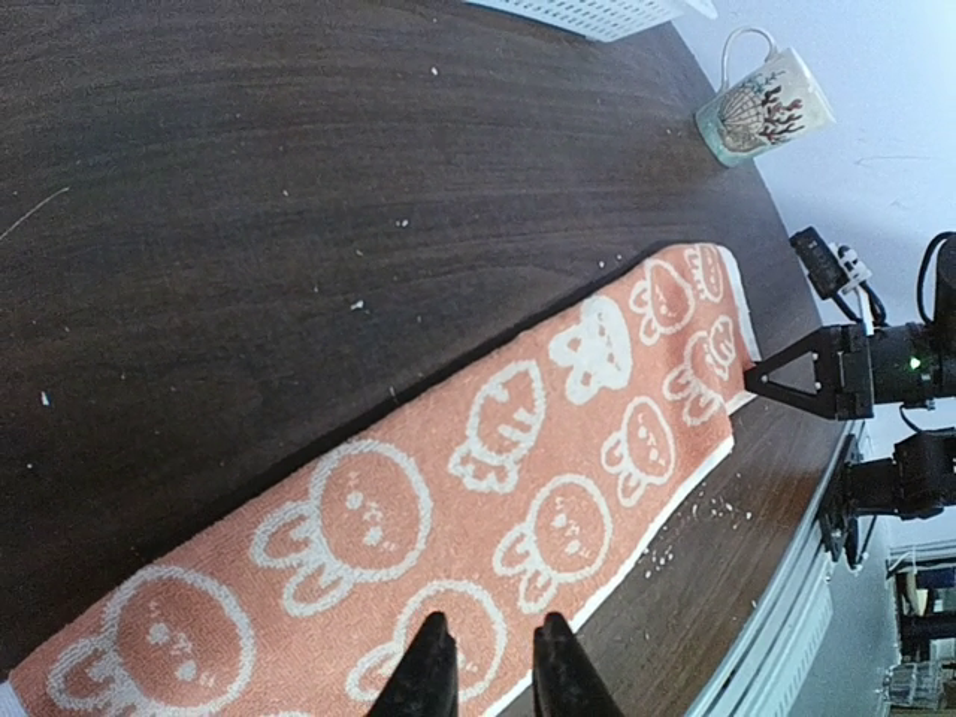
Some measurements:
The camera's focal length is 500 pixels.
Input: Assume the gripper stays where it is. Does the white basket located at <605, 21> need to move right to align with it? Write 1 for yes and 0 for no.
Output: 0
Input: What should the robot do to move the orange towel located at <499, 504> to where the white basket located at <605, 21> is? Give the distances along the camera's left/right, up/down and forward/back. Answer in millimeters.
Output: 92 mm to the right, then 345 mm up, then 141 mm forward
